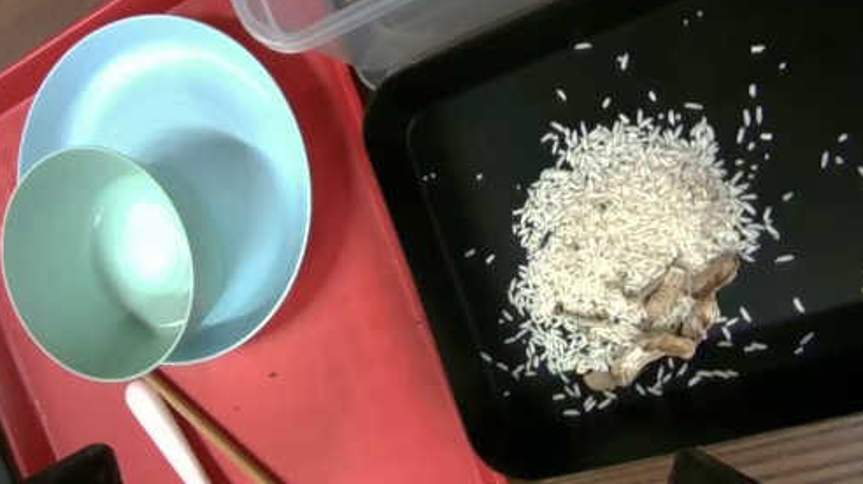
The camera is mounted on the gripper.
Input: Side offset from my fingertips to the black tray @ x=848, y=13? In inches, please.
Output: 7.1 inches right
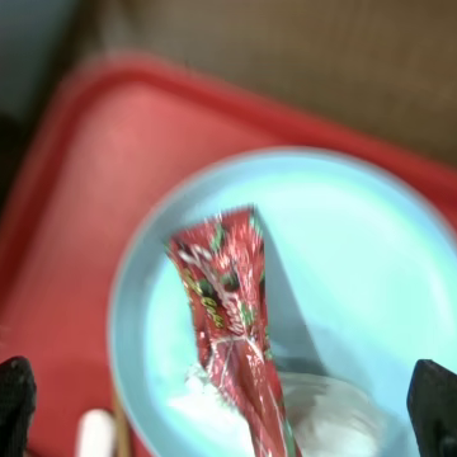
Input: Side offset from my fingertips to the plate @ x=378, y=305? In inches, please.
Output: 3.2 inches right
